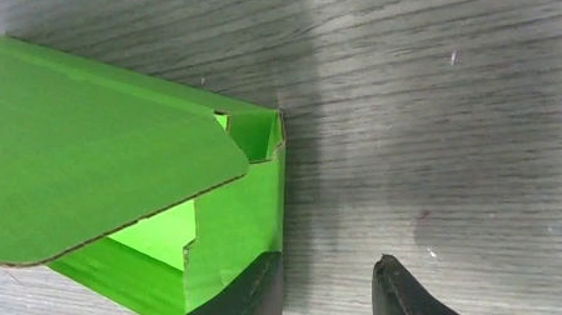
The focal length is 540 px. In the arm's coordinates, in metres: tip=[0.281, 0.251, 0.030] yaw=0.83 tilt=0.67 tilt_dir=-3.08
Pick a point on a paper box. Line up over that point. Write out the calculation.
Paper box: at (0, 145)
Going straight down, the gripper lands at: (357, 236)
Gap right in the picture ≈ -0.037 m
Gap up in the picture ≈ 0.046 m
Picture right, in the arm's axes = (cos(yaw), sin(yaw)) = (cos(0.83), sin(0.83)) = (0.675, 0.738)
Picture up, in the arm's axes = (-sin(yaw), cos(yaw)) = (-0.738, 0.675)
Move = gap right × picture right + gap up × picture up = -0.037 × (0.675, 0.738) + 0.046 × (-0.738, 0.675) = (-0.059, 0.004) m
Goal = tip + move = (0.281, 0.251) + (-0.059, 0.004) = (0.222, 0.255) m
Length of the move = √((-0.059)² + 0.004²) = 0.059 m
Lined up already (within 0.02 m)? 0.059 ≥ 0.02, so no
